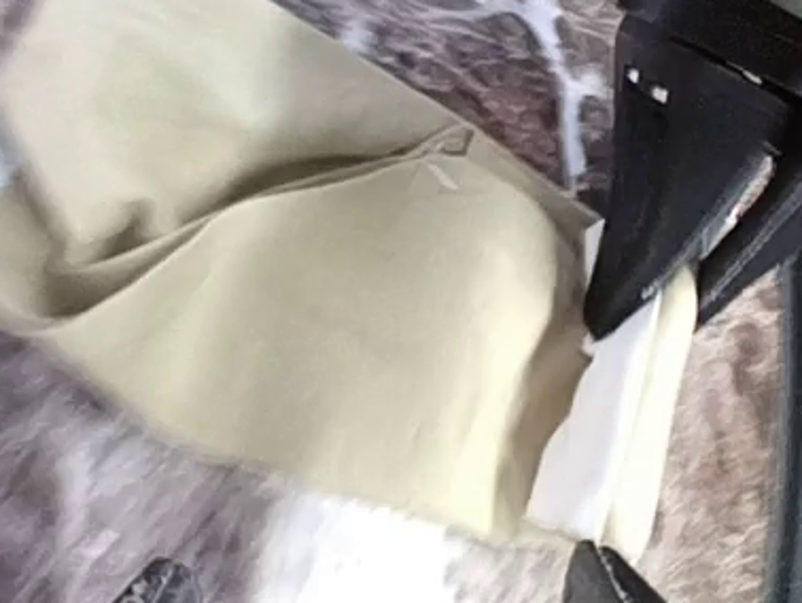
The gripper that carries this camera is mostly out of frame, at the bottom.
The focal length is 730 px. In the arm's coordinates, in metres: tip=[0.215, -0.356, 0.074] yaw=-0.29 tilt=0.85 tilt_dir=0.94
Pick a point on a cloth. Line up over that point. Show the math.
Cloth: at (262, 243)
Where the gripper would land: (292, 551)
Gap right in the image: about -0.011 m
Gap up in the image: about 0.062 m
Image right, in the arm's axes = (cos(yaw), sin(yaw)) = (cos(-0.29), sin(-0.29)) = (0.958, -0.286)
Image up, in the arm's axes = (-sin(yaw), cos(yaw)) = (0.286, 0.958)
Move = gap right * image right + gap up * image up = -0.011 * (0.958, -0.286) + 0.062 * (0.286, 0.958) = (0.007, 0.063) m
Target = tip + move = (0.215, -0.356) + (0.007, 0.063) = (0.222, -0.293) m
Distance to move = sqrt(0.007^2 + 0.063^2) = 0.063 m
Lined up before the move (within 0.02 m)? 0.063 >= 0.02, so no
